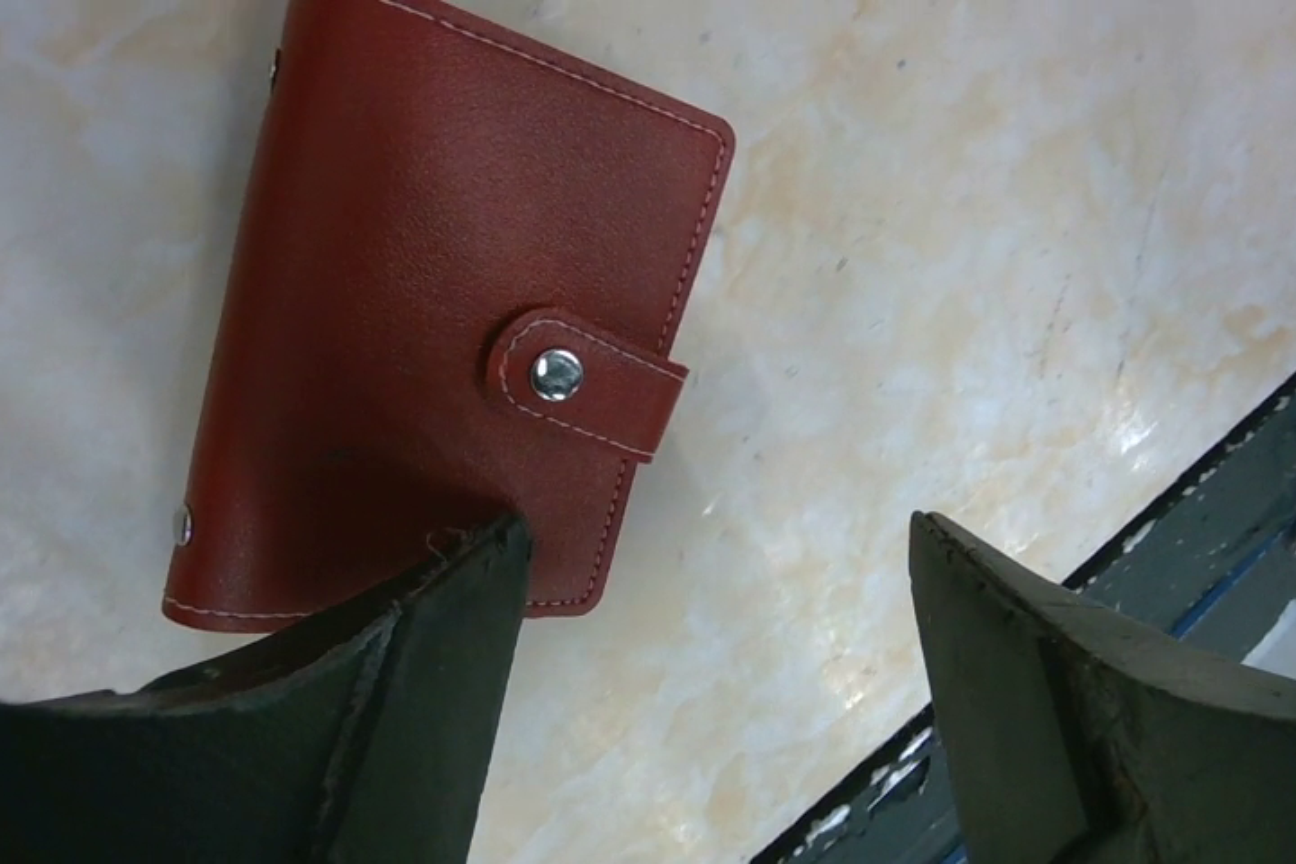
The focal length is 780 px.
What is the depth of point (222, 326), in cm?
11.5
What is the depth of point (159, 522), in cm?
13.3
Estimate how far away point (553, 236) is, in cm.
12.6
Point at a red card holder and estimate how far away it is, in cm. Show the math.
Position in the image: (486, 184)
Endpoints: (226, 295), (679, 391)
Span in the image = sqrt((679 - 226)^2 + (391 - 295)^2) = 463 px
Actual span: about 7.2 cm
Distance = focal length * actual span / span in the image = 780 * 7.2 / 463 = 12.1 cm
